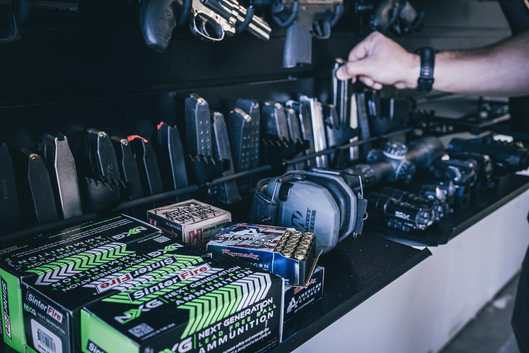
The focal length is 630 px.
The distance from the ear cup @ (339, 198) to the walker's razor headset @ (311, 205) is 3.9 centimetres.
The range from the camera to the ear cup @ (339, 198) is 80.1 centimetres.
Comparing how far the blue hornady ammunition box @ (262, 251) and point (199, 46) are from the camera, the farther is point (199, 46).
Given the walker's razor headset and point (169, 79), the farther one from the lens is point (169, 79).
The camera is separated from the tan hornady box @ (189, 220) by 76.4 centimetres.
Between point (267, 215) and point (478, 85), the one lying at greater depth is point (478, 85).
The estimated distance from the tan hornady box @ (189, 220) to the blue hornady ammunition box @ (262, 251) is 11.9 centimetres.
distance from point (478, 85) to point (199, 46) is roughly 47.9 centimetres
